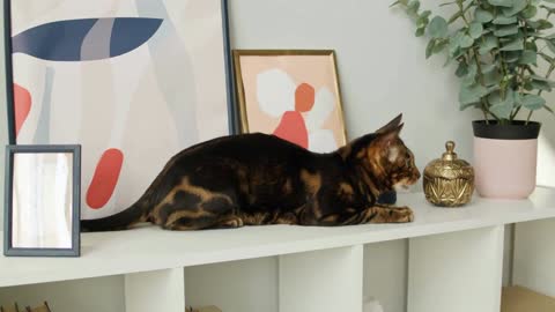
How wide does the gold decorative jar at pixel [449, 179] measure? Roughly is fine.
Answer:
Measured across, the gold decorative jar at pixel [449, 179] comes to 0.1m.
What's the actual width across the abstract painting at pixel [291, 96]? Roughly is fine.
Answer:
The breadth of the abstract painting at pixel [291, 96] is about 0.2m.
narrower than 0.2m, the pink plant pot at pixel [505, 160]?
Answer:
Yes
